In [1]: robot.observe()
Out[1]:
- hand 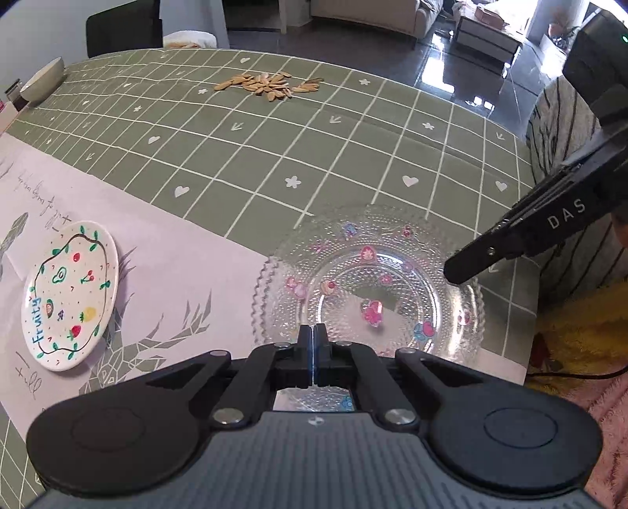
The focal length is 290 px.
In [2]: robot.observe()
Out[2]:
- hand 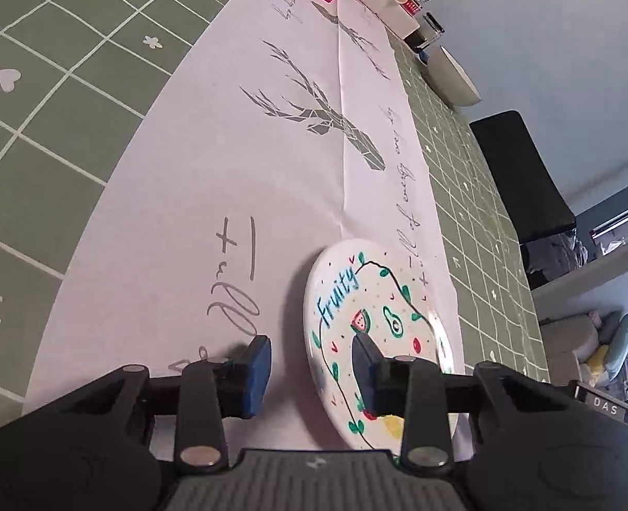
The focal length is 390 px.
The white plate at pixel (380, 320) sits 23.7 cm from the camera.
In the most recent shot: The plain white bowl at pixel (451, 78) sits 70.1 cm from the camera.
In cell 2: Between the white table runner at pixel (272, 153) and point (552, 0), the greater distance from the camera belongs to point (552, 0).
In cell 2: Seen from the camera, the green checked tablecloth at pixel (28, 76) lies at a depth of 13.3 cm.
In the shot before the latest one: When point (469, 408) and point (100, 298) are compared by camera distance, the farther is point (100, 298).
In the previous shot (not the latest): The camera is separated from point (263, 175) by 25.8 cm.
